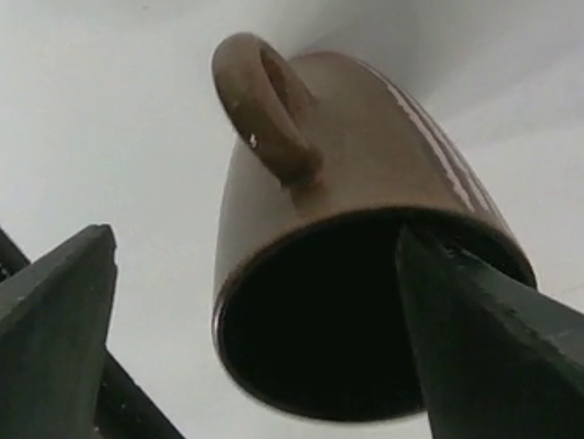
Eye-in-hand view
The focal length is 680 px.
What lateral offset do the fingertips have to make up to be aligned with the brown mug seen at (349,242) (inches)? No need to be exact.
1 in to the right
